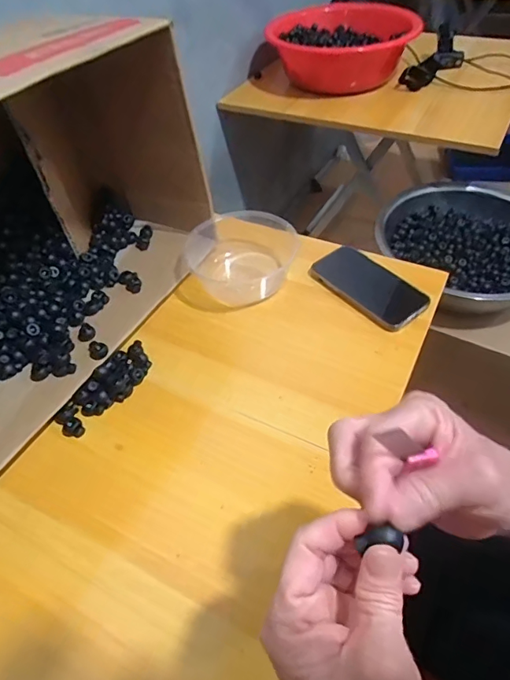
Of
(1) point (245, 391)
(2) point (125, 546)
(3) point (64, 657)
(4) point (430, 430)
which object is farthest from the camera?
(1) point (245, 391)

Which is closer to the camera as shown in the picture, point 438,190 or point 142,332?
point 142,332

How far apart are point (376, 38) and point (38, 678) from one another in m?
1.234

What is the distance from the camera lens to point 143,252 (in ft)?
2.106

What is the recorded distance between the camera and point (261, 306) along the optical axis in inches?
22.84

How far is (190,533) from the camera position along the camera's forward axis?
0.415 metres

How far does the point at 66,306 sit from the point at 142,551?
29.9 cm

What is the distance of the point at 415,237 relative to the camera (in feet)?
2.867

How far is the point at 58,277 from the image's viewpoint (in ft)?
1.967

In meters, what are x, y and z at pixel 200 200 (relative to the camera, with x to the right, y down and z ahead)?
(-0.073, -0.187, 0.617)

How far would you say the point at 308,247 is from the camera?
2.116ft

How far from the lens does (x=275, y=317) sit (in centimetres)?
56.7

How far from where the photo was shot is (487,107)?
0.954 meters

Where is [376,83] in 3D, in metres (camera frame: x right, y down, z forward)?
(0.270, -0.569, 0.993)

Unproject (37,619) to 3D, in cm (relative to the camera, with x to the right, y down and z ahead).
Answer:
(-16.9, 21.7, 38.2)

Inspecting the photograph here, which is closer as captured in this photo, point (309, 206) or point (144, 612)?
point (144, 612)

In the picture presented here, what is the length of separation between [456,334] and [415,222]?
0.263 meters

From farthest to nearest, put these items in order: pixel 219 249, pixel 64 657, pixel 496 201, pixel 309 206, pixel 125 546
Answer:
pixel 309 206 → pixel 496 201 → pixel 219 249 → pixel 125 546 → pixel 64 657

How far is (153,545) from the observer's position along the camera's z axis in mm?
412

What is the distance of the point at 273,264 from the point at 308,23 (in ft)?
2.468

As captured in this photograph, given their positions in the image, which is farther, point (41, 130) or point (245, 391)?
point (41, 130)

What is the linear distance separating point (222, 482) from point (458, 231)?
0.666 meters

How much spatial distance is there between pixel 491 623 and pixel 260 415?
0.270m
